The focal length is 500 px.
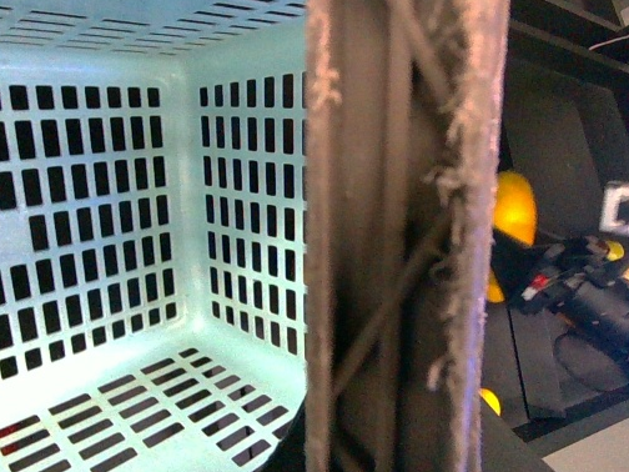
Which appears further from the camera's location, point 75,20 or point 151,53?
point 151,53

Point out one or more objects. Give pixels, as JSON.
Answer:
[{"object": "yellow fruit", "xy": [514, 210]}]

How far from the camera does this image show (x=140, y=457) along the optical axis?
269 millimetres

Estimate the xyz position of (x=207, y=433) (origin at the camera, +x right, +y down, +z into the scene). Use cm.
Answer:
(-6.0, 11.2, 28.5)

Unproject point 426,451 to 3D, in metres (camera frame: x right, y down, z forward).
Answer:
(0.012, 0.023, 0.052)

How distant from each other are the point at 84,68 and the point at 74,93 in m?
0.02

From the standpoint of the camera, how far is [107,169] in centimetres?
31.6

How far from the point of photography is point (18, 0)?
0.582 feet

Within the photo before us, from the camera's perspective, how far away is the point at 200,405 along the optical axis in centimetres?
30.4

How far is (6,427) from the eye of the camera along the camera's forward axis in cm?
29.0

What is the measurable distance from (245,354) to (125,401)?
3.13 inches

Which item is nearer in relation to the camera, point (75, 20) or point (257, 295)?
point (75, 20)

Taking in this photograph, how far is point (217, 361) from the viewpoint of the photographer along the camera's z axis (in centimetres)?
34.1

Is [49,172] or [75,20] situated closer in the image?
[75,20]

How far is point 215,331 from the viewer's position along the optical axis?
36.3 cm

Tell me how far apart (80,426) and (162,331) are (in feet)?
0.27

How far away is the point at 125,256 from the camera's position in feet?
1.09

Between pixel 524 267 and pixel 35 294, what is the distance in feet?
1.11
